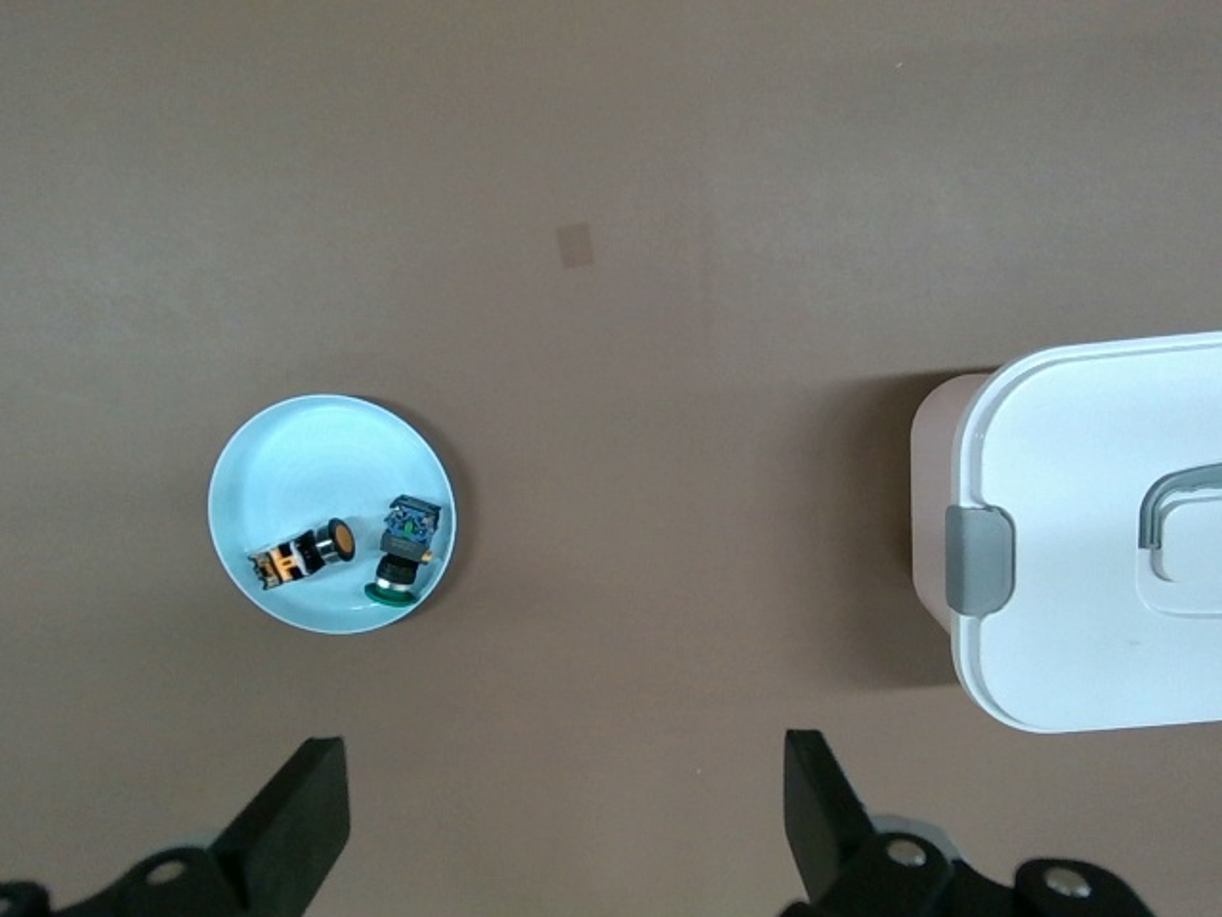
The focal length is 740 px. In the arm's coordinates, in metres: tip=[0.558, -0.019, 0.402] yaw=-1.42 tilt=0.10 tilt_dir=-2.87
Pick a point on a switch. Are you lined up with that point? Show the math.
Switch: at (308, 551)
Spot straight below the gripper: (597, 451)
Offset right in the picture ~ -0.216 m
Offset up in the picture ~ -0.066 m
Picture right, in the arm's axes = (cos(yaw), sin(yaw)) = (cos(-1.42), sin(-1.42)) = (0.150, -0.989)
Picture up, in the arm's axes = (-sin(yaw), cos(yaw)) = (0.989, 0.150)
Move = offset right * picture right + offset up * picture up = -0.216 * (0.150, -0.989) + (-0.066) * (0.989, 0.150) = (-0.098, 0.204) m
New position = tip + move = (0.558, -0.019) + (-0.098, 0.204) = (0.460, 0.185) m
Length of the move = sqrt((-0.098)**2 + 0.204**2) = 0.226 m
Lined up (within 0.02 m)? 0.226 >= 0.02, so no
